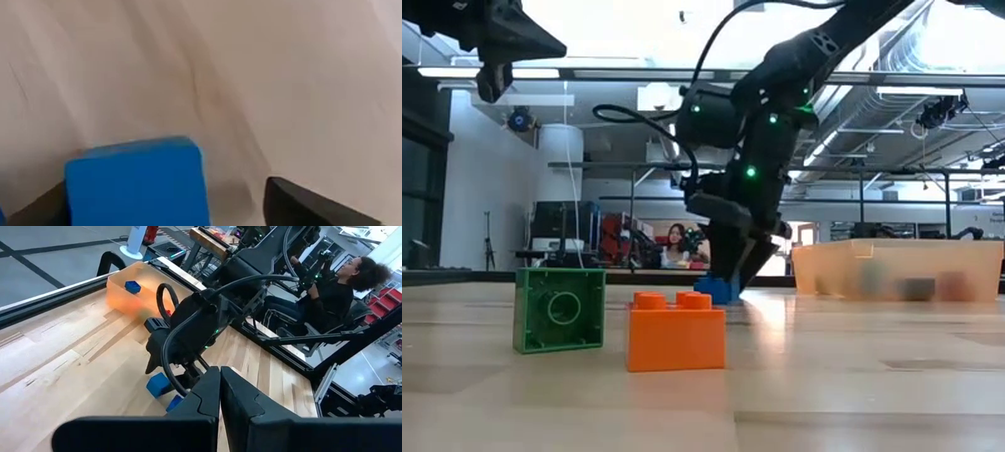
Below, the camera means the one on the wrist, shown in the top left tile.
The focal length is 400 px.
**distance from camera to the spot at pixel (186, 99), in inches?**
It's 4.5 in away.

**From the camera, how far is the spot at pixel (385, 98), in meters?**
0.123 m from the camera.

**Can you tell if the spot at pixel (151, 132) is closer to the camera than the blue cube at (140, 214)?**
No

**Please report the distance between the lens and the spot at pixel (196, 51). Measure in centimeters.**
The camera is 11.5 cm from the spot at pixel (196, 51).

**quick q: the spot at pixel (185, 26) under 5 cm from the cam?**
No

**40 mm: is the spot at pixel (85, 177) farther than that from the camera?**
Yes

